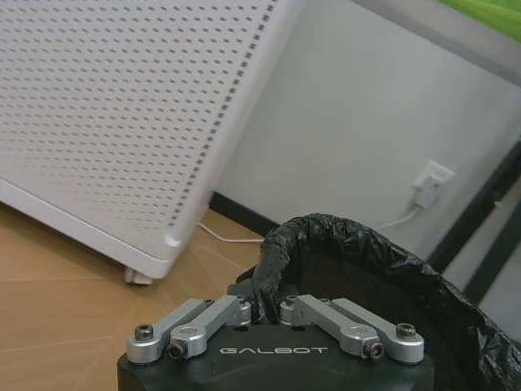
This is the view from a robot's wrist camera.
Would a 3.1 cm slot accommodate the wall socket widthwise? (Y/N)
N
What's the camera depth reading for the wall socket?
107.0 cm
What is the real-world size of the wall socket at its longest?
12.5 cm
